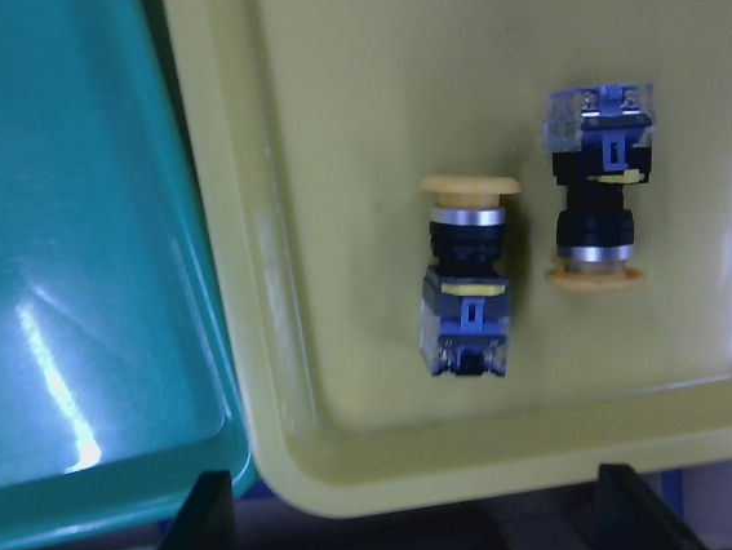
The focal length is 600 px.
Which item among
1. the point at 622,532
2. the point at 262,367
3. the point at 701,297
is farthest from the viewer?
the point at 701,297

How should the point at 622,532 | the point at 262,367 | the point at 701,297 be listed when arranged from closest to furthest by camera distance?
the point at 622,532, the point at 262,367, the point at 701,297

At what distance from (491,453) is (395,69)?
0.16 m

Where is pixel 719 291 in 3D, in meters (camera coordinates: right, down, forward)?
(0.157, 0.007, 0.266)

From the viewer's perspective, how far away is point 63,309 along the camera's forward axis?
25.3 centimetres

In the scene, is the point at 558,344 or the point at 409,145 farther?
the point at 558,344

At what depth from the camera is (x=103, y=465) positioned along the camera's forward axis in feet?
0.88

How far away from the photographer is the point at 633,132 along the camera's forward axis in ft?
0.71

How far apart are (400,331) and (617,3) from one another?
6.35 inches

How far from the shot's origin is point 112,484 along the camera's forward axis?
0.26 meters

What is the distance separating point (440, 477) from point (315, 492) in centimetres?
5.1

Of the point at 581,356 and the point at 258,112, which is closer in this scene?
the point at 258,112

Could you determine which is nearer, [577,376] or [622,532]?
[622,532]

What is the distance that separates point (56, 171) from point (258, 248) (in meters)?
0.09

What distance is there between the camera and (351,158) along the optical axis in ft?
0.81

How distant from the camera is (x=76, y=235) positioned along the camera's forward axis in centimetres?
24.8

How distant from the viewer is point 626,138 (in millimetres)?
216

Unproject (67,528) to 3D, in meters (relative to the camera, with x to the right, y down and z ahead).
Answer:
(-0.122, 0.104, 0.247)

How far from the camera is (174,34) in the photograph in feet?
0.68

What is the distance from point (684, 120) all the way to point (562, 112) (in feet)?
0.21

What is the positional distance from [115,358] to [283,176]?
0.11 metres

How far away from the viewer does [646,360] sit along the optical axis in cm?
27.1

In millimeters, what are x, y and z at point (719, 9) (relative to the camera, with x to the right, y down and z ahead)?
(145, -109, 242)
